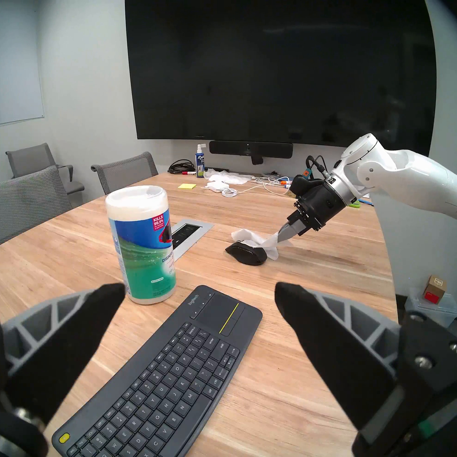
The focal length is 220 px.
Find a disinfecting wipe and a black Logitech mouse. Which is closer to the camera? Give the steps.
Disinfecting wipe: pixel (136, 210), depth ≈ 34.6 cm
Black Logitech mouse: pixel (251, 256), depth ≈ 53.1 cm
Comparison: 34.6 < 53.1
Answer: disinfecting wipe
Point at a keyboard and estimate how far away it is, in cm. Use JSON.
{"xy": [151, 411], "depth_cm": 24.6}
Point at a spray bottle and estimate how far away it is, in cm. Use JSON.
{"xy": [200, 168], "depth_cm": 130.2}
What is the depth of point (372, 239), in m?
0.628
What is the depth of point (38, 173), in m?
0.909
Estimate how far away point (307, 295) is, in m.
0.085
